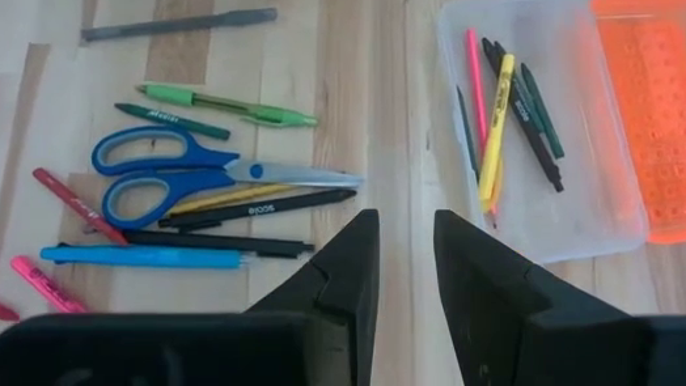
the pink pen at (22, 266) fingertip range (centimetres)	31
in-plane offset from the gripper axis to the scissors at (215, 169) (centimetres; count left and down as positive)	12, 7
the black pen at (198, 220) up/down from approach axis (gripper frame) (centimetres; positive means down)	10
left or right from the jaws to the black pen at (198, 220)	left
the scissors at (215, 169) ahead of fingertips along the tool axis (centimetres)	20
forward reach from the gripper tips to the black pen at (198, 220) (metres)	0.17
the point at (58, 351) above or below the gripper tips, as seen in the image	below
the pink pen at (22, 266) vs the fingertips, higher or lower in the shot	lower
